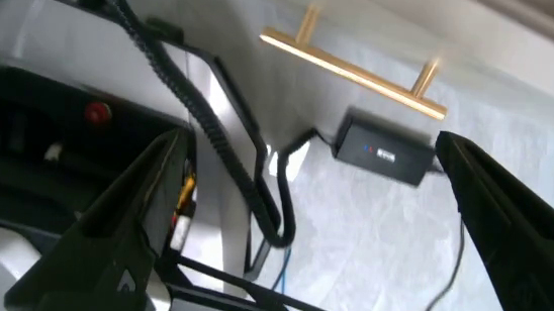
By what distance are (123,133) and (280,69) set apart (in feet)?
1.106

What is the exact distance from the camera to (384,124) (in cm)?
71.2

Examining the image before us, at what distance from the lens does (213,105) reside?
17.73 inches

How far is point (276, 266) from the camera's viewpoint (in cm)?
88.6

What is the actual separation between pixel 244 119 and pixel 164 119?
10.8cm

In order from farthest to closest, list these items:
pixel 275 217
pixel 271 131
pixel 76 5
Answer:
pixel 271 131 > pixel 275 217 > pixel 76 5

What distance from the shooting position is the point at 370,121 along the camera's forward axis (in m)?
0.709

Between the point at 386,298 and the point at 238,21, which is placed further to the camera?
the point at 386,298

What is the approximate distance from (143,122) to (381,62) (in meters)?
0.465

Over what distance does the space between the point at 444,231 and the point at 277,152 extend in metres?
0.492

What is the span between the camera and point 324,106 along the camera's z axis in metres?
0.707

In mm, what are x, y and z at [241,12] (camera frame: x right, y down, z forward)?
(-68, -276, 631)

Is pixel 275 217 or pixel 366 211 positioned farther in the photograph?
pixel 366 211

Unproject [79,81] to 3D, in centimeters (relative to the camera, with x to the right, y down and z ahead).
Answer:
(-26.2, -9.9, 44.3)

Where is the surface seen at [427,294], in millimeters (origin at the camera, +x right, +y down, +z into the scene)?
(433, 400, 936)

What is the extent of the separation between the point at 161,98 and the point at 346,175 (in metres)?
0.484

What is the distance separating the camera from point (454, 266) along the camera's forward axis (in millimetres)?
896

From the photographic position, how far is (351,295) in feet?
3.092

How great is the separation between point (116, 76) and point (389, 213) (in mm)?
679

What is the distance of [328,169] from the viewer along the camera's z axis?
0.776m

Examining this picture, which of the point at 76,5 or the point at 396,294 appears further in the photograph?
the point at 396,294

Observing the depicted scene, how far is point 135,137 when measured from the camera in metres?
0.470

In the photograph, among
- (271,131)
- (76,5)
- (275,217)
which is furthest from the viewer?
(271,131)
